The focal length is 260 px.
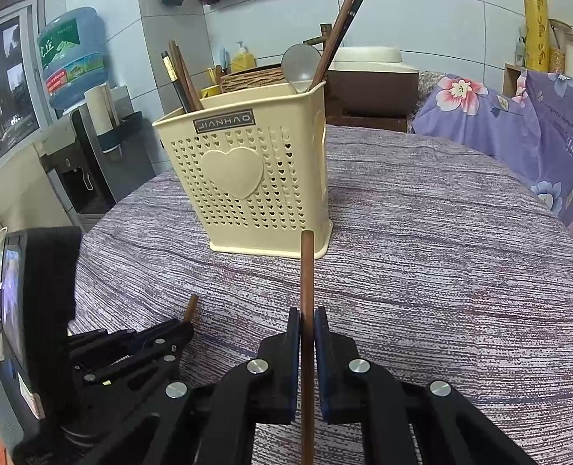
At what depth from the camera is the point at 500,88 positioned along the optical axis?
700 mm

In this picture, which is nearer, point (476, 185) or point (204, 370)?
point (204, 370)

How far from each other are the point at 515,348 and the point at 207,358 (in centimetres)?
25.3

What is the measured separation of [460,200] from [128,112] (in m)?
1.090

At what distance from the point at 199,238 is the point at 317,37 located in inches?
39.19

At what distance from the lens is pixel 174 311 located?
23.4 cm

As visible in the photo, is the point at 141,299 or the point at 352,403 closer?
the point at 352,403

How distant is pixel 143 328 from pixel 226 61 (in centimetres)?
116.6

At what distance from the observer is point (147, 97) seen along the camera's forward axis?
2.594ft

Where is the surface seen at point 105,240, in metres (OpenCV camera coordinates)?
(-0.290, 0.008, 0.350)

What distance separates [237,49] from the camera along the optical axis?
960mm

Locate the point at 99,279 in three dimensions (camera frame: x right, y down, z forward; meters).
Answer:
(-0.258, 0.060, 0.289)

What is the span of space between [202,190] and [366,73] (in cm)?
49.6

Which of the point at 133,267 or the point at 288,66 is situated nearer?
the point at 288,66

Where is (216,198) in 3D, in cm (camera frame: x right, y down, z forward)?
(-6.5, -3.2, 24.0)

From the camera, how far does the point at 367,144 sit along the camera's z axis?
444mm

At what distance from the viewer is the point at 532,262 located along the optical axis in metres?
0.185

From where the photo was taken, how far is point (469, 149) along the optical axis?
38.4cm

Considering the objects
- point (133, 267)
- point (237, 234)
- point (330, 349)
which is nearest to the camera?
point (330, 349)

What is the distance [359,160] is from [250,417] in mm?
397

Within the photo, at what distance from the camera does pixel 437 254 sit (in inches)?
8.88

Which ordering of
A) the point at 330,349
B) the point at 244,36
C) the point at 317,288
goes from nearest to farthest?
1. the point at 330,349
2. the point at 317,288
3. the point at 244,36

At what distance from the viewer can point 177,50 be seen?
21.5cm
